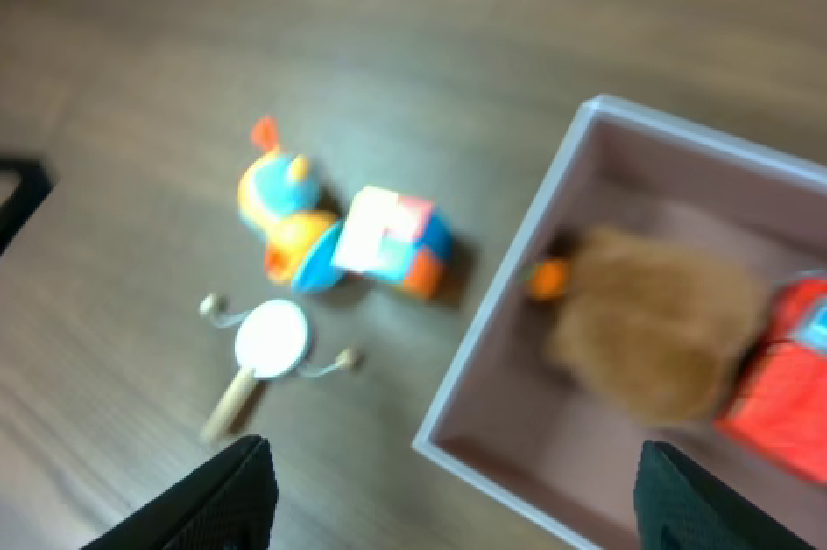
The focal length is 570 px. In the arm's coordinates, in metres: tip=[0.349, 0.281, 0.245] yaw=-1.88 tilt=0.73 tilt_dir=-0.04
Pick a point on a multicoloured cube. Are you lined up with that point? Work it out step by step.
Multicoloured cube: pixel (395, 242)
Going straight down, the gripper lands at: (556, 429)
Offset right in the picture ≈ -0.088 m
Offset up in the picture ≈ 0.106 m
Picture right, in the arm's axes = (cos(yaw), sin(yaw)) = (cos(-1.88), sin(-1.88)) = (-0.304, -0.953)
Picture up, in the arm's axes = (-sin(yaw), cos(yaw)) = (0.953, -0.304)
Move = offset right · picture right + offset up · picture up = -0.088 · (-0.304, -0.953) + 0.106 · (0.953, -0.304) = (0.128, 0.052) m
New position = tip + move = (0.349, 0.281) + (0.128, 0.052) = (0.477, 0.333) m
Distance to move = √(0.128² + 0.052²) = 0.138 m
Lined up (within 0.02 m)? 0.138 ≥ 0.02, so no
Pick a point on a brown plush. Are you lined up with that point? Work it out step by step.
Brown plush: pixel (663, 305)
Going straight down, the gripper lands at: (556, 429)
Offset right in the picture ≈ 0.056 m
Offset up in the picture ≈ 0.058 m
Picture right, in the arm's axes = (cos(yaw), sin(yaw)) = (cos(-1.88), sin(-1.88)) = (-0.304, -0.953)
Picture up, in the arm's axes = (-sin(yaw), cos(yaw)) = (0.953, -0.304)
Move = offset right · picture right + offset up · picture up = 0.056 · (-0.304, -0.953) + 0.058 · (0.953, -0.304) = (0.038, -0.071) m
New position = tip + move = (0.349, 0.281) + (0.038, -0.071) = (0.387, 0.210) m
Distance to move = √(0.038² + (-0.071)²) = 0.081 m
Lined up (within 0.02 m)? 0.081 ≥ 0.02, so no
